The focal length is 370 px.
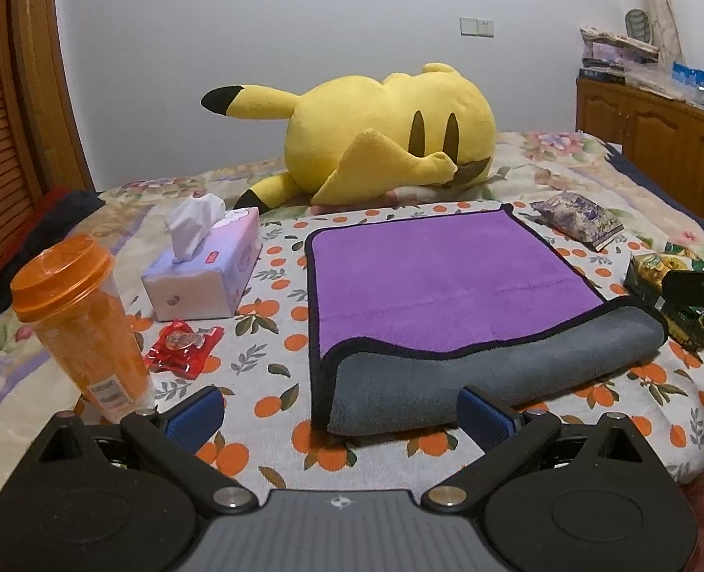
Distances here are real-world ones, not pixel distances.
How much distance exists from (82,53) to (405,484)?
2.10 m

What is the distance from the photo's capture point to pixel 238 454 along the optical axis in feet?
0.70

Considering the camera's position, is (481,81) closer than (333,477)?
No

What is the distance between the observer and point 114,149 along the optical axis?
1.46 meters

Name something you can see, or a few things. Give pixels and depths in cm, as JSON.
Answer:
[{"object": "cup", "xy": [77, 319], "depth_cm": 18.0}, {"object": "towel", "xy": [450, 284], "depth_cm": 35.4}]

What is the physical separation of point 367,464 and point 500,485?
159mm

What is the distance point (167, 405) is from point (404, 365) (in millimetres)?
188

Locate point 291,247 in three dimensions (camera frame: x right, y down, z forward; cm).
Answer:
(-7.7, -4.9, 46.1)

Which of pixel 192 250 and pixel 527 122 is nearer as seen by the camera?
pixel 192 250

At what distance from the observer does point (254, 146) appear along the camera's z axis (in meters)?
1.58

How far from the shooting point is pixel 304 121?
55.9cm

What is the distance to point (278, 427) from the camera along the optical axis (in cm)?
23.2

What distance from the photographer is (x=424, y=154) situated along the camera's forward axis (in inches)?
23.13

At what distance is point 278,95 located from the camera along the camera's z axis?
55.9 cm

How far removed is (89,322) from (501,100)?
1881 millimetres

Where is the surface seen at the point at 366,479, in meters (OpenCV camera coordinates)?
(0.009, 0.115, 0.195)

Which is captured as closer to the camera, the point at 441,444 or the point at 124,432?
the point at 124,432

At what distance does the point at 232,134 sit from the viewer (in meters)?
1.53
